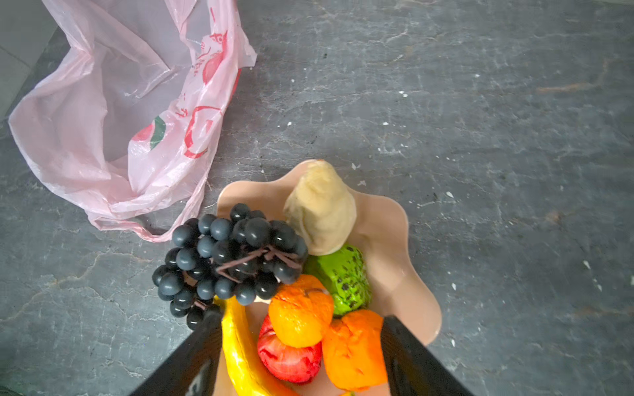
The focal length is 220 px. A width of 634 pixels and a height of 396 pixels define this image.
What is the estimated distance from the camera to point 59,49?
1.315ft

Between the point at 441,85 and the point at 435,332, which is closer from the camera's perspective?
the point at 435,332

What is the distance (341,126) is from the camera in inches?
12.65

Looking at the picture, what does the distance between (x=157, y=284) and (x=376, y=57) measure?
1.292 ft

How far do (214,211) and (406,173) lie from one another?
26.6 centimetres

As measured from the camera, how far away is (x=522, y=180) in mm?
285

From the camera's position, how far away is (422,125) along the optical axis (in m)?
0.31

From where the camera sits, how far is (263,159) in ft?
1.05

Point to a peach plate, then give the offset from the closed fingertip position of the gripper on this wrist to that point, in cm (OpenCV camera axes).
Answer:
(395, 247), offset (9.7, -0.3, 13.6)

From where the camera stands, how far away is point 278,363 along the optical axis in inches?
7.46

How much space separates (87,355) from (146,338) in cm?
7.8

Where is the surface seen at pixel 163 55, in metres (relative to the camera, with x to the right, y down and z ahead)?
(-0.233, -0.223, 0.371)

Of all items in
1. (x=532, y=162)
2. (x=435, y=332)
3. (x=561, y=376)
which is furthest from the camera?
(x=532, y=162)

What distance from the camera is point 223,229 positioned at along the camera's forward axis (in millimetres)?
180

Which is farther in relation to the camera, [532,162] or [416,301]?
[532,162]

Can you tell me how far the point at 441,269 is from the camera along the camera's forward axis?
0.879 feet

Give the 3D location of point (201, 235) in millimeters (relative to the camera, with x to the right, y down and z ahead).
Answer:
(-89, 31, 197)

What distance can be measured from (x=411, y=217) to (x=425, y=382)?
0.24 metres
